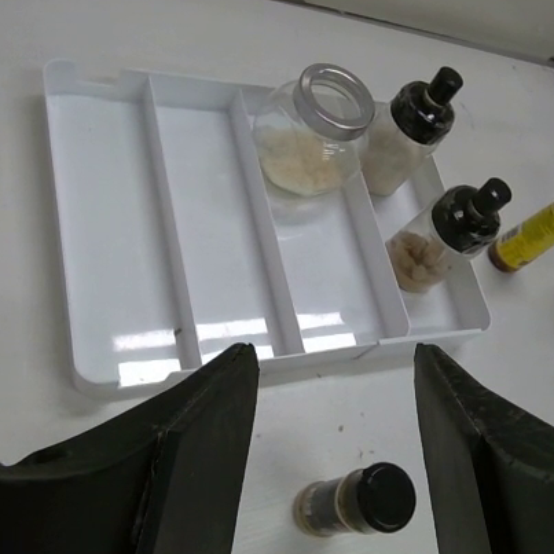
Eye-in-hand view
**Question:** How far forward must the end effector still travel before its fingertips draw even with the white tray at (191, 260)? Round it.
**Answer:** 22 cm

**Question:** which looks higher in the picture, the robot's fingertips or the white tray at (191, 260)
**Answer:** the white tray at (191, 260)

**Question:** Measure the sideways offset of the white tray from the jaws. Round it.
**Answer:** left: 13 cm

